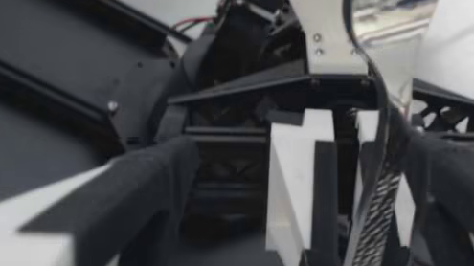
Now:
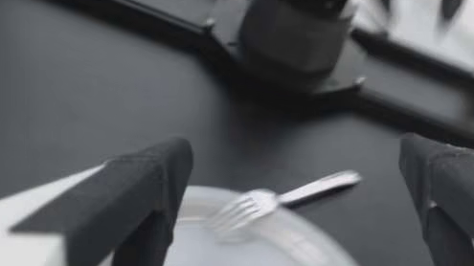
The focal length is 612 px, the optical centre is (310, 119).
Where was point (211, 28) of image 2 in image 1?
[112, 114]
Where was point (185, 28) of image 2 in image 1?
[80, 112]
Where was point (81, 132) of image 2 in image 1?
out of view
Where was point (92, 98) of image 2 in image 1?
out of view
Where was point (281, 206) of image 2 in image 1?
out of view
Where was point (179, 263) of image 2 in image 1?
out of view
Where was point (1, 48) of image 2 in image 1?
out of view
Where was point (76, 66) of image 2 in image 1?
out of view
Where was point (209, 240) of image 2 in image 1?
out of view
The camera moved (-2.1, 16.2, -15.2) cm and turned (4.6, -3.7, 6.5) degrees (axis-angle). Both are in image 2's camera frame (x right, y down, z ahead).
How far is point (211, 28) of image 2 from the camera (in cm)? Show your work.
Match in image 1: (112, 114)
Lens distortion: small
With the camera's turn undone = (112, 114) rotated by (-4.6, 3.7, -6.5) degrees = (158, 183)
Disparity in y = 183 - 28 = 155 px
Pixels from centre = 183 - 119 = 64 px
Depth = (focal length · move down - pixels from centre · move ahead) / disparity = (612 · 16.2 - 64 · (-15.2)) / 155 = (9914.4 - (-972.8)) / 155 = 10887.2 / 155 = 70.2 cm
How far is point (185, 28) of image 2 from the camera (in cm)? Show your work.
Match in image 1: (80, 112)
Lens distortion: small
With the camera's turn undone = (80, 112) rotated by (-4.6, 3.7, -6.5) degrees = (127, 184)
Disparity in y = 184 - 28 = 156 px
Pixels from centre = 184 - 119 = 65 px
Depth = (focal length · move down - pixels from centre · move ahead) / disparity = (612 · 16.2 - 65 · (-15.2)) / 156 = (9914.4 - (-988)) / 156 = 10902.4 / 156 = 69.9 cm
